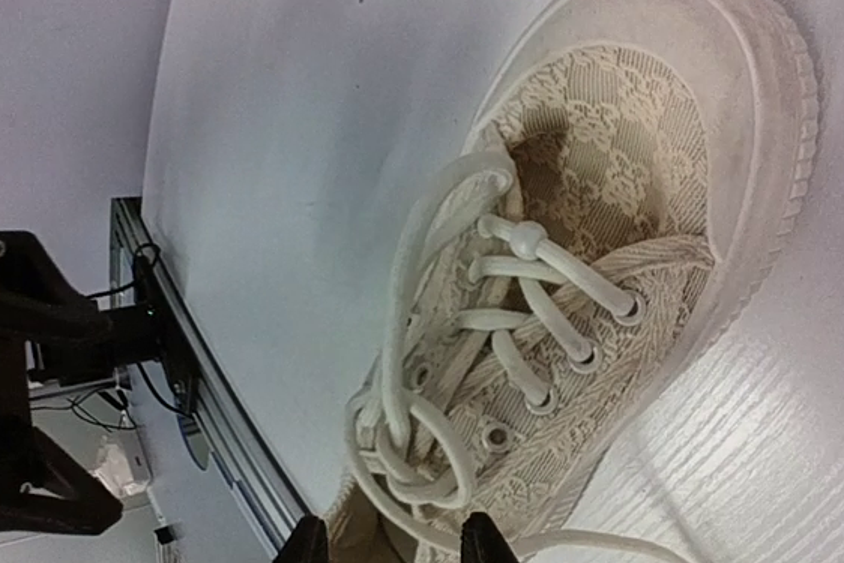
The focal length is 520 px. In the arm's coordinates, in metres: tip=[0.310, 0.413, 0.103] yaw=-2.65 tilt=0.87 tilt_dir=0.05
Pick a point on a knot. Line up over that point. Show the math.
Knot: pixel (529, 234)
Going straight down, the gripper lands at: (536, 454)
Gap right in the picture ~ -0.006 m
Gap up in the picture ~ 0.055 m
Picture right, in the arm's axes = (cos(yaw), sin(yaw)) = (cos(-2.65), sin(-2.65)) = (-0.882, -0.472)
Picture up, in the arm's axes = (-sin(yaw), cos(yaw)) = (0.472, -0.882)
Move = gap right * picture right + gap up * picture up = -0.006 * (-0.882, -0.472) + 0.055 * (0.472, -0.882) = (0.031, -0.046) m
Goal = tip + move = (0.310, 0.413) + (0.031, -0.046) = (0.341, 0.367) m
Distance to move = sqrt(0.031**2 + (-0.046)**2) = 0.055 m
Already lined up (within 0.02 m)? 0.055 >= 0.02, so no
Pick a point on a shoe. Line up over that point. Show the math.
Shoe: pixel (614, 207)
Going straight down, the gripper lands at: (536, 454)
Gap right in the picture ~ 0.006 m
Gap up in the picture ~ 0.062 m
Picture right, in the arm's axes = (cos(yaw), sin(yaw)) = (cos(-2.65), sin(-2.65)) = (-0.882, -0.472)
Picture up, in the arm's axes = (-sin(yaw), cos(yaw)) = (0.472, -0.882)
Move = gap right * picture right + gap up * picture up = 0.006 * (-0.882, -0.472) + 0.062 * (0.472, -0.882) = (0.024, -0.058) m
Goal = tip + move = (0.310, 0.413) + (0.024, -0.058) = (0.334, 0.355) m
Distance to move = sqrt(0.024**2 + (-0.058)**2) = 0.063 m
Already lined up (within 0.02 m)? 0.063 >= 0.02, so no
